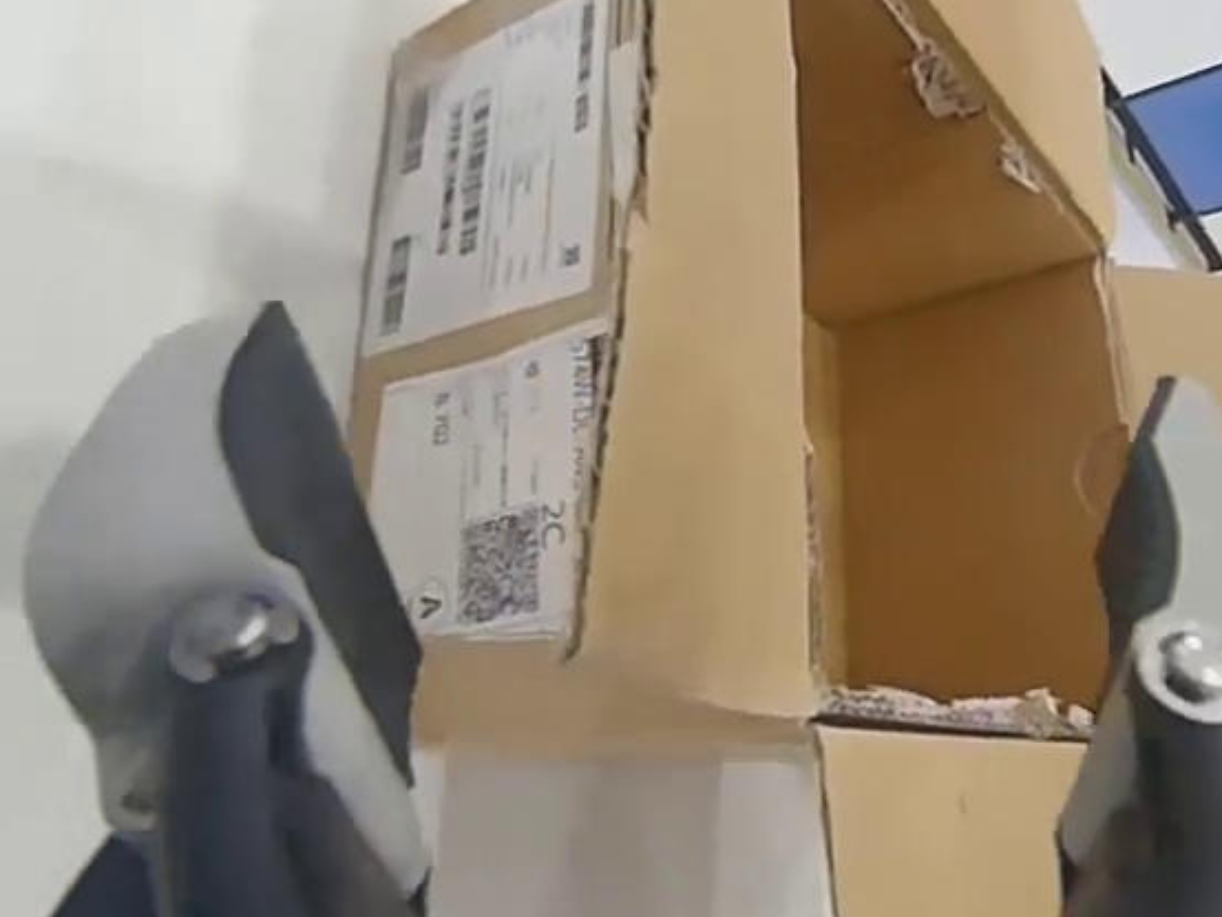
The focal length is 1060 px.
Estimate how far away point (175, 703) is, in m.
0.080
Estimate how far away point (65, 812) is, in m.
0.235
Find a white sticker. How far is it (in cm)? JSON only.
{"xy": [487, 447], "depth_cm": 27.3}
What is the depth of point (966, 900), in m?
0.237
